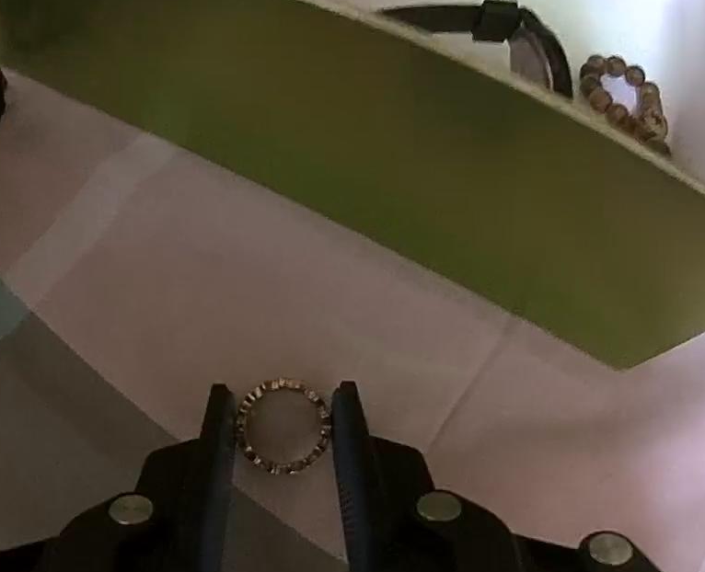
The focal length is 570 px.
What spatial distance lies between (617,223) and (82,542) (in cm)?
10.0

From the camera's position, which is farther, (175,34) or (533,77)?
(533,77)

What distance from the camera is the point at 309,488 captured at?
124 mm

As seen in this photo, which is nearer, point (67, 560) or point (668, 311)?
point (67, 560)

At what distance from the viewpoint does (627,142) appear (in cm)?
7.8

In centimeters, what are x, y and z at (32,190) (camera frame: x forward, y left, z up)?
(14.4, 9.2, 2.7)

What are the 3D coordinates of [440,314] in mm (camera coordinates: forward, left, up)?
(142, -22, -7)

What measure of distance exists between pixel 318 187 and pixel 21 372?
8.9cm

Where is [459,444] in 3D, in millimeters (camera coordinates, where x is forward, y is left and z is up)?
(131, -26, -38)

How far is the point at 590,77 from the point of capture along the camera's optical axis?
0.174 metres

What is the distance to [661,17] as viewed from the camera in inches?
7.82

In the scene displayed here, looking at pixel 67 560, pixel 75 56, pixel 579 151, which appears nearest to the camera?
pixel 67 560

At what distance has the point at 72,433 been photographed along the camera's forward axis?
122mm

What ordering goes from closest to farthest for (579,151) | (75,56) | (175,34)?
(579,151), (175,34), (75,56)

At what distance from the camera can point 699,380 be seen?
0.467ft

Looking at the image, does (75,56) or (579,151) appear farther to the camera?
(75,56)

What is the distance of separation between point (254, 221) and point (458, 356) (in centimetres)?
6.3

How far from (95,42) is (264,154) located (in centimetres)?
5.2

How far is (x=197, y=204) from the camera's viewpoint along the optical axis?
0.482 feet

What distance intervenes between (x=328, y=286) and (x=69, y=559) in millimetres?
93

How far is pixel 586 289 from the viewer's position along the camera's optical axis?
0.382 ft

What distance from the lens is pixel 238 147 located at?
0.446ft
